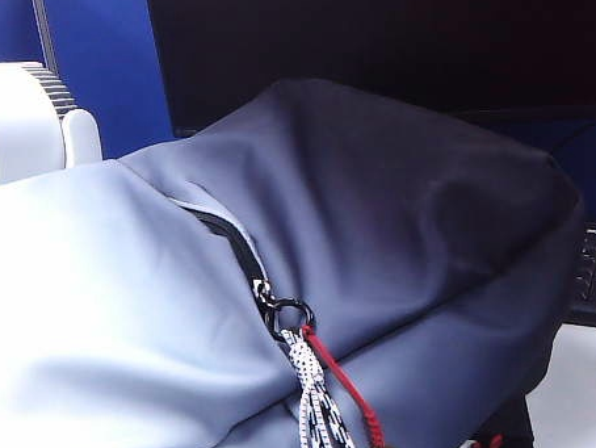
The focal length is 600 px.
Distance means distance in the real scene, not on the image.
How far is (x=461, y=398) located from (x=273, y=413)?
0.286 ft

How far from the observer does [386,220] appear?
1.065ft

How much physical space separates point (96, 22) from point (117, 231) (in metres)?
0.765

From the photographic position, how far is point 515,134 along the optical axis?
2.114ft

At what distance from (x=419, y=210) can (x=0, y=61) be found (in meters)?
0.907

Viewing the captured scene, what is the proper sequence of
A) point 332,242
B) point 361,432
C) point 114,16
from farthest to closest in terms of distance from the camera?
point 114,16 > point 332,242 > point 361,432

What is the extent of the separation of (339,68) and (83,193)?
1.031 feet

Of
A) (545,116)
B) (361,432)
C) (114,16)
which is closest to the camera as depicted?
(361,432)

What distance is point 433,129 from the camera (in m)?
0.369

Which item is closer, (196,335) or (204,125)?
(196,335)

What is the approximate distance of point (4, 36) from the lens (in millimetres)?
996

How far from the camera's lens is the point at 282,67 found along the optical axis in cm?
64.6

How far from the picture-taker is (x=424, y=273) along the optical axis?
298 mm

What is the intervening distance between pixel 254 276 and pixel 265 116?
0.171 meters

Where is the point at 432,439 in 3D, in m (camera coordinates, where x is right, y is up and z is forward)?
(0.061, -0.097, 0.267)

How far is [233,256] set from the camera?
0.299 meters

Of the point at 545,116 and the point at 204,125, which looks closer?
the point at 545,116

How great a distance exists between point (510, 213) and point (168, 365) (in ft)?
0.617

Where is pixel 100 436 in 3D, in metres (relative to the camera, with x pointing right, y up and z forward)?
(-0.086, -0.093, 0.255)

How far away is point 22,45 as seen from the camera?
1031 millimetres

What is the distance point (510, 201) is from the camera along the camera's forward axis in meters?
0.314

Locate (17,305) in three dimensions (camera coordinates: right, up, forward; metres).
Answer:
(-0.143, -0.042, 0.303)
